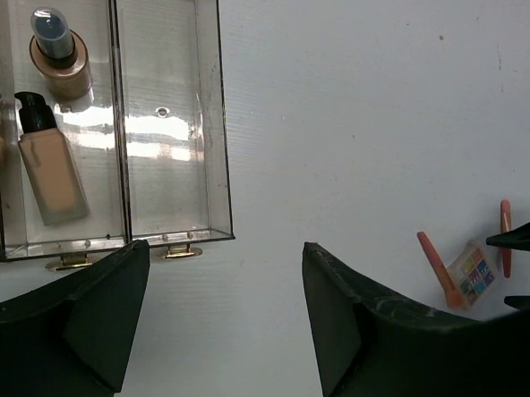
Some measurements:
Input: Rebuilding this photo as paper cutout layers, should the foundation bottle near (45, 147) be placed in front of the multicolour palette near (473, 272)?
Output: yes
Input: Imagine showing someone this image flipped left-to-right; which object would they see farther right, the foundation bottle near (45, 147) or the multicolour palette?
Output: the foundation bottle
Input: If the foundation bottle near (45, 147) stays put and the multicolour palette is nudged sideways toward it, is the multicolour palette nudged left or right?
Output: left
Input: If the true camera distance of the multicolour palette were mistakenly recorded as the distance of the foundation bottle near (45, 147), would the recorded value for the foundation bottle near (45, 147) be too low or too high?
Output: too high
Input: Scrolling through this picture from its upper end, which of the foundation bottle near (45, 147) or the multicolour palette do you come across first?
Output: the foundation bottle
